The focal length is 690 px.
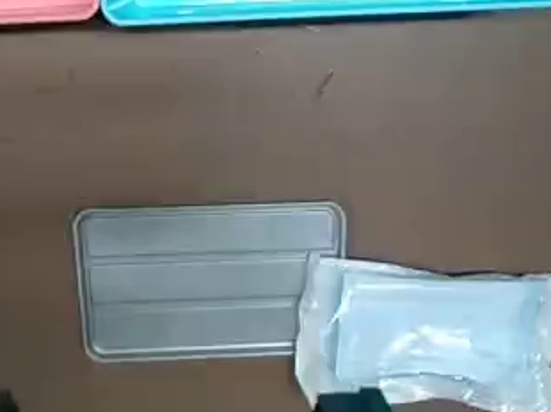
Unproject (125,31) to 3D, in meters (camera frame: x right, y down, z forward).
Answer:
(-0.124, -0.144, 0.554)

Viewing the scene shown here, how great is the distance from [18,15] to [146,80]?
0.118 m

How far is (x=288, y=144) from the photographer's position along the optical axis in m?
0.593

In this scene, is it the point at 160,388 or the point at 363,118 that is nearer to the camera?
the point at 363,118

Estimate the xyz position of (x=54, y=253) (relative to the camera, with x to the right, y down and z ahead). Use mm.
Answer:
(-197, 42, 600)

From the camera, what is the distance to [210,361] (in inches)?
25.28

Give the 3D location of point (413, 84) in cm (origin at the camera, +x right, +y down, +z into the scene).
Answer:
(11.5, -10.3, 58.9)

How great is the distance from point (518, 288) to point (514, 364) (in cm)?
7.1

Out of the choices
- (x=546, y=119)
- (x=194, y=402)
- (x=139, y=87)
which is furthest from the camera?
(x=194, y=402)

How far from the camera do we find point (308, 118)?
23.17 inches

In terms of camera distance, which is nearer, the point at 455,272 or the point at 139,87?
the point at 139,87

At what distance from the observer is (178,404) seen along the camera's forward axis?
65.2 centimetres

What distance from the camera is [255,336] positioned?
638mm

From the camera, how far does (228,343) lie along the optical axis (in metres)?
0.637

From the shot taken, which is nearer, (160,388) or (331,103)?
(331,103)

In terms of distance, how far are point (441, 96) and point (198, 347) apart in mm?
310

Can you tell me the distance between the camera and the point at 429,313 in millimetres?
616

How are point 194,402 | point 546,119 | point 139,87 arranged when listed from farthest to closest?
1. point 194,402
2. point 546,119
3. point 139,87

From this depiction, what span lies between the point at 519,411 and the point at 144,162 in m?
0.403

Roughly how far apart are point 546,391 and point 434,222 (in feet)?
0.601

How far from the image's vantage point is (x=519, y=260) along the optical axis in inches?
25.28

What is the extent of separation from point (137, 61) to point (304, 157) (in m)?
0.163

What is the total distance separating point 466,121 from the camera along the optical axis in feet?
1.975
